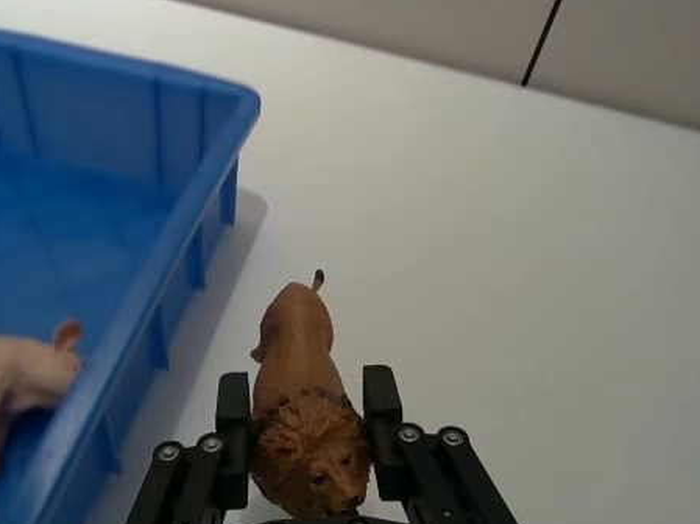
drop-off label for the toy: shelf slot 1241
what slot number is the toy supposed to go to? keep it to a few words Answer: slot 1241
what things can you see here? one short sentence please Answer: there's a toy lion between two black gripper fingers, a blue plastic bin with a pink toy animal in it, and a white surface.
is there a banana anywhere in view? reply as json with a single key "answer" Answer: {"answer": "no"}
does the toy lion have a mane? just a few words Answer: yes, it does
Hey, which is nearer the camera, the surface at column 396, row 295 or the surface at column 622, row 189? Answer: The surface at column 396, row 295.
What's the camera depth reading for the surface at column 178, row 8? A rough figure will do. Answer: 480 mm.
